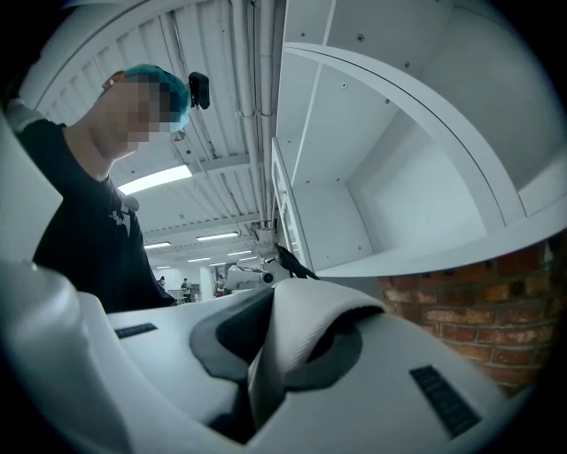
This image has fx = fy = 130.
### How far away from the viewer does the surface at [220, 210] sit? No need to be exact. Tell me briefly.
The camera depth at the surface at [220, 210] is 3105 mm.

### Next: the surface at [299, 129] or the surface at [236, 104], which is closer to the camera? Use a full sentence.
Measured from the camera, the closer of the surface at [299, 129] and the surface at [236, 104] is the surface at [299, 129].

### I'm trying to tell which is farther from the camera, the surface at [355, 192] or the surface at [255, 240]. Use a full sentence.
Between the surface at [355, 192] and the surface at [255, 240], the object deeper in the scene is the surface at [255, 240].

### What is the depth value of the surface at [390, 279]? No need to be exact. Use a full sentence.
The camera sees the surface at [390, 279] at a depth of 409 mm.

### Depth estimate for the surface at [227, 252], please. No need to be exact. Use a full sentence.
The picture puts the surface at [227, 252] at a depth of 3949 mm.

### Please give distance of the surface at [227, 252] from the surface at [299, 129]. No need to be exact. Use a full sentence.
Measured in 3D, the distance from the surface at [227, 252] to the surface at [299, 129] is 4043 mm.

